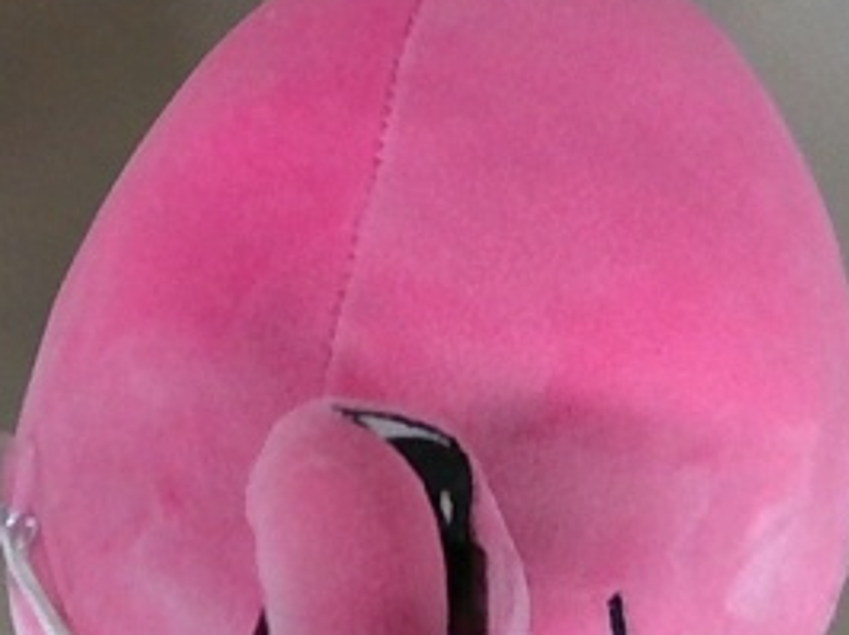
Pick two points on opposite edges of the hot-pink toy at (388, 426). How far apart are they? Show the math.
Real size ≈ 14.2 cm
Endpoints: (19, 632), (816, 188)
Size in pixels = √((816 - 19)² + (632 - 188)²) = 912 px
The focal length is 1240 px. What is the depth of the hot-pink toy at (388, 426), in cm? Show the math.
Depth = focal length × real size / size in pixels = 1240 × 14.2 / 912 = 19.3 cm
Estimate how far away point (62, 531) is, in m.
0.17
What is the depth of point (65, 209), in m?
0.49
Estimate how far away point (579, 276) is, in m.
0.18
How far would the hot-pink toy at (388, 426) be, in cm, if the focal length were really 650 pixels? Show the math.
Depth = focal length × real size / size in pixels = 650 × 14.2 / 912 = 10.1 cm
